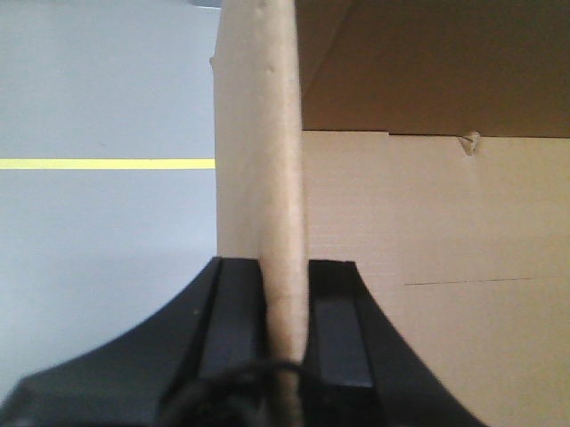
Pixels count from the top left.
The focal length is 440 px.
<question>I want to know how far the surface at [489, 181] is from the surface at [540, 280].</question>
<answer>8.9 cm</answer>
<question>I want to know how far the surface at [483, 232] is from the surface at [384, 59].</question>
<answer>18.3 cm</answer>
<question>I want to know how far the surface at [368, 319] is from the surface at [451, 56].</question>
<answer>22.4 cm</answer>
<question>Quick sanity check: the surface at [384, 59] more than 10 cm out from the camera? Write 1 for yes and 0 for no.</question>
<answer>1</answer>
<question>depth of the surface at [368, 319]</question>
<answer>8.3 cm</answer>
<question>The surface at [540, 280] or the surface at [451, 56], farther from camera?</question>
<answer>the surface at [540, 280]</answer>
